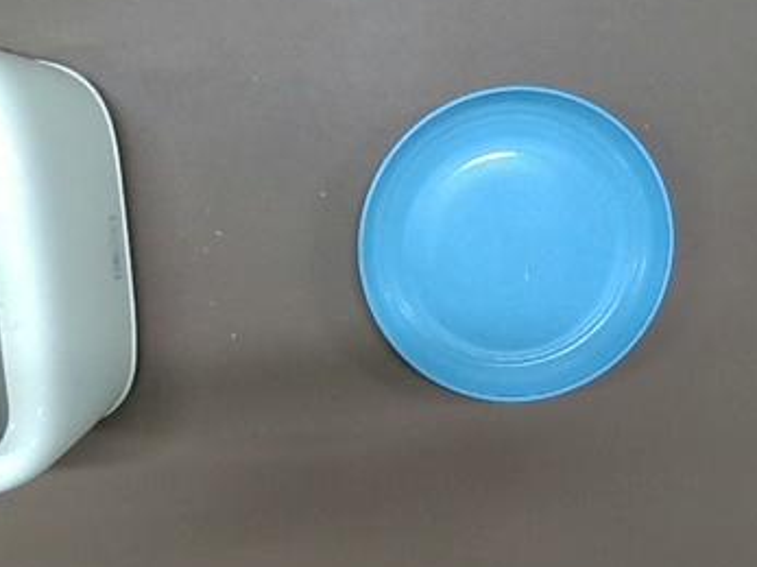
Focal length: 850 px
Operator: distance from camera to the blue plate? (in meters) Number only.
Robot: 0.547
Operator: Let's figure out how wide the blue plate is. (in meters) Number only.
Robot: 0.200
